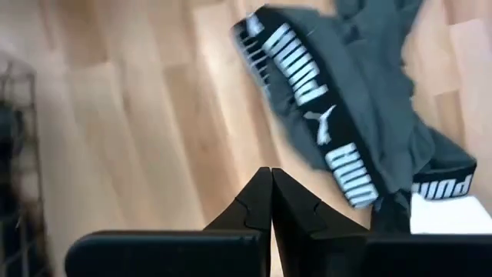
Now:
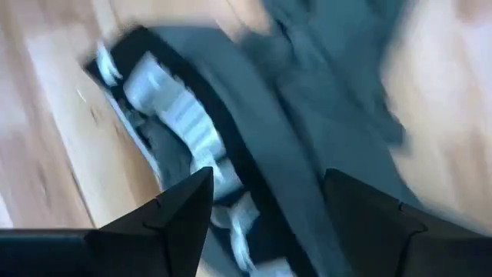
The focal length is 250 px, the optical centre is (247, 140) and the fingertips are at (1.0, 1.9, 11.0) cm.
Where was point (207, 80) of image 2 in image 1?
[313, 38]
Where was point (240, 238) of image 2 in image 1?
[323, 123]
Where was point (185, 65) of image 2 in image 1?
[300, 30]
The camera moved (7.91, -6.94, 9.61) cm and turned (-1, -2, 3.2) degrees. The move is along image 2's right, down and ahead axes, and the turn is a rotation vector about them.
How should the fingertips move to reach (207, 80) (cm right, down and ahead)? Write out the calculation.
Match in image 1: (313, 38)
Lens distortion: small
With the camera's turn undone = (313, 38) rotated by (1, 2, -3.2) degrees = (317, 28)
Disparity in x = 317 − 207 = 110 px
Pixels from centre = 317 − 247 = 70 px
Depth = (focal length × move right − pixels from centre × move ahead) / disparity = (250 × 7.91 − 70 × 9.61) / 110 = (1977.5 − 672.7) / 110 = 1304.8 / 110 = 11.9 cm
Right of the camera = (x − centre x) × depth / focal length = (207 − 247) × 11.9 / 250 = -1.9 cm
Down from the camera = (y − centre y) × depth / focal length = (80 − 140) × 11.9 / 250 = -2.9 cm
From the fingertips = (right, down, depth) − fingertips = (-1.9, -2.9, 11.9) − (1.0, 1.9, 11.0) = (-2.9, -4.8, 0.9) cm
Between the fingers? no
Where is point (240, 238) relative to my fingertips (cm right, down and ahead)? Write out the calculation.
Match in image 1: (323, 123)
Lens distortion: small
With the camera's turn undone = (323, 123) rotated by (1, 2, -3.2) degrees = (332, 114)
Disparity in y = 114 − 238 = -124 px
Pixels from centre = 114 − 140 = -26 px
Depth = (focal length × move down − pixels from centre × move ahead) / disparity = (250 × (-6.94) − (-26) × 9.61) / (-124) = (-1735 − (-249.86)) / (-124) = -1485.14 / (-124) = 12.0 cm
Right of the camera = (x − centre x) × depth / focal length = (240 − 247) × 12.0 / 250 = -0.3 cm
Down from the camera = (y − centre y) × depth / focal length = (238 − 140) × 12.0 / 250 = 4.7 cm
From the fingertips = (right, down, depth) − fingertips = (-0.3, 4.7, 12.0) − (1.0, 1.9, 11.0) = (-1.3, 2.8, 1.0) cm
Between the fingers? no
